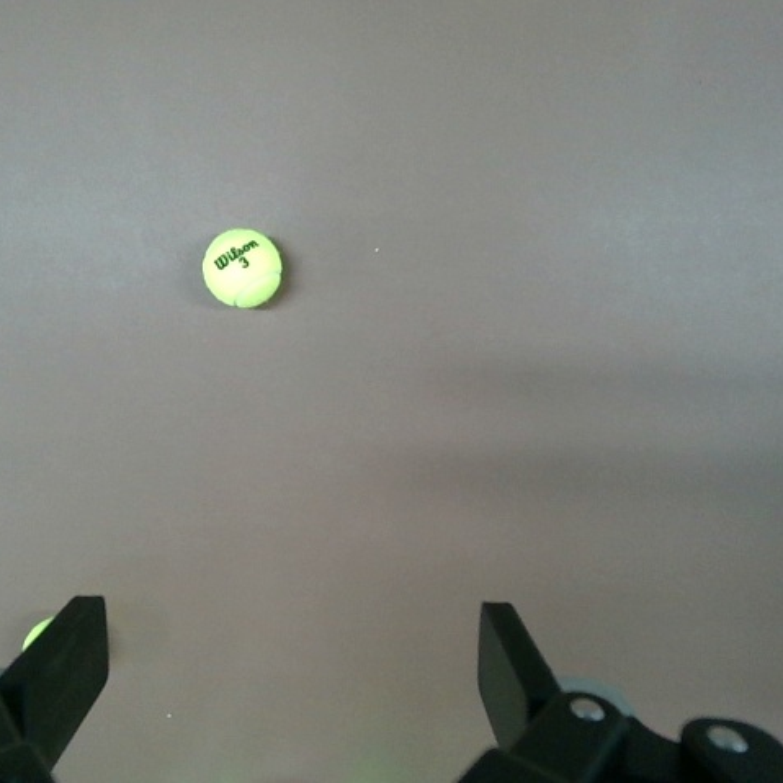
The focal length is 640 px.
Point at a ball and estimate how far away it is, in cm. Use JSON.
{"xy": [242, 260], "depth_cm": 54.0}
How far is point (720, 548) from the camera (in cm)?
64.0
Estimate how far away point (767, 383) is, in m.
0.61
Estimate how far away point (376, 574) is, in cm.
64.9
